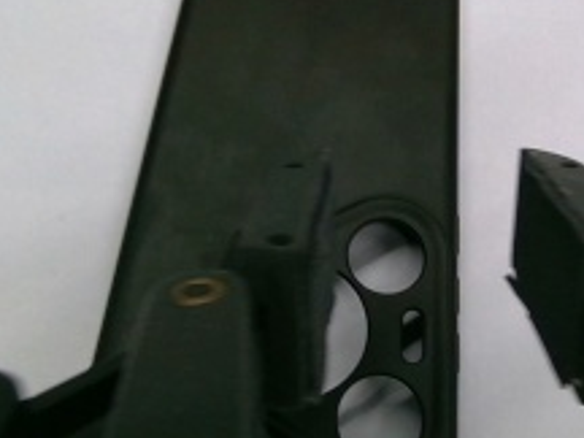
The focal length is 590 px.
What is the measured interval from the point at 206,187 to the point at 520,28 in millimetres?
108

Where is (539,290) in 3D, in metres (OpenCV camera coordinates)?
(0.041, 0.012, 0.092)

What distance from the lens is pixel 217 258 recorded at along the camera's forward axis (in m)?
0.137

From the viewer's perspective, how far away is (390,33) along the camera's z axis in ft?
0.524

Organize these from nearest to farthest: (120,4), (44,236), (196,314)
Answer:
(196,314) → (44,236) → (120,4)

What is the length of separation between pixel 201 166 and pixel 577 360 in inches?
3.82

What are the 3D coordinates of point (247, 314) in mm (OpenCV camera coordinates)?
(-5, 12, 74)

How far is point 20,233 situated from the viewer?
150 millimetres

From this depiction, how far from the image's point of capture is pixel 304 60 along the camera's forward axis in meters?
0.157

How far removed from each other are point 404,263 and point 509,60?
7.3 centimetres

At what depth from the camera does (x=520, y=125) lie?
16.0cm

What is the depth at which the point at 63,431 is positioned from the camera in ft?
0.232

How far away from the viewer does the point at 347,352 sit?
0.138 meters

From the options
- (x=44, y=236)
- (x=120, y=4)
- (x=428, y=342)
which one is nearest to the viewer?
(x=428, y=342)

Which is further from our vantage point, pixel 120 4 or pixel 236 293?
pixel 120 4

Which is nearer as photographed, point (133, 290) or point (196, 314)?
point (196, 314)

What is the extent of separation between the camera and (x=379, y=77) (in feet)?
0.508

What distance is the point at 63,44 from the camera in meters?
0.169

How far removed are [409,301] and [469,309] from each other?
22 millimetres

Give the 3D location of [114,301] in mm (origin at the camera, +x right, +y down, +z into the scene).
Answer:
(-38, 18, 136)

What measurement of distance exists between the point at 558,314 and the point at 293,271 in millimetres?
41

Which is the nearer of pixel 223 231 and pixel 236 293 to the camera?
pixel 236 293
